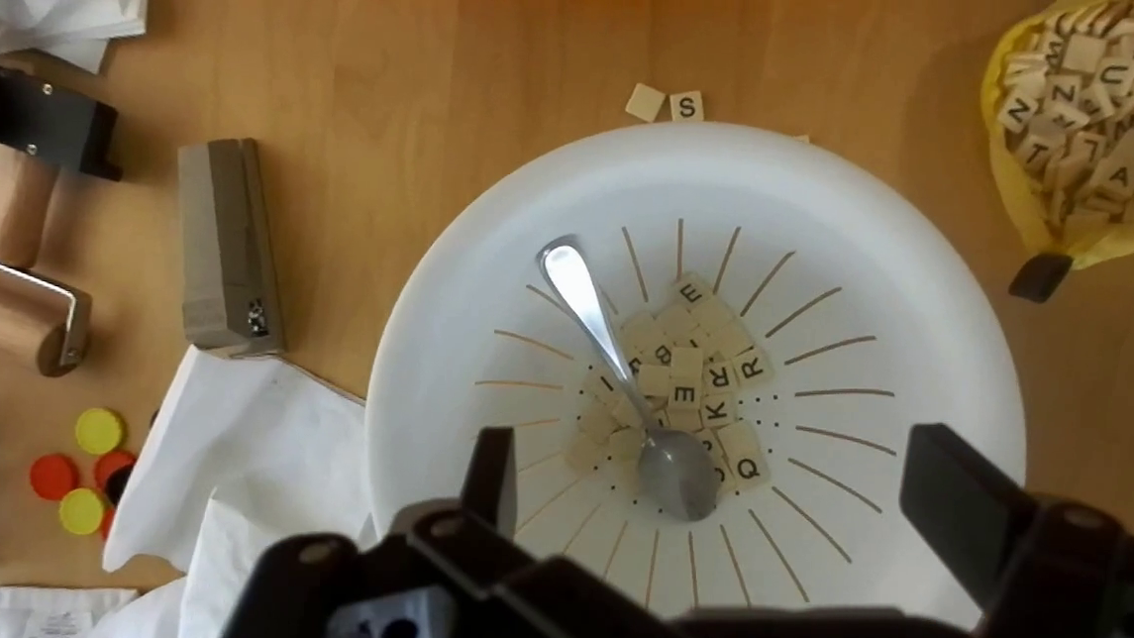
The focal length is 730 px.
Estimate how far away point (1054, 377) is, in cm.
41.6
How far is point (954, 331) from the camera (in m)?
0.286
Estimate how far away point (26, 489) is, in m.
0.525
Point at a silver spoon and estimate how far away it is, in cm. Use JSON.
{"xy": [680, 478], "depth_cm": 41.2}
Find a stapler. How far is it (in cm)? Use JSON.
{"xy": [227, 247], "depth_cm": 44.5}
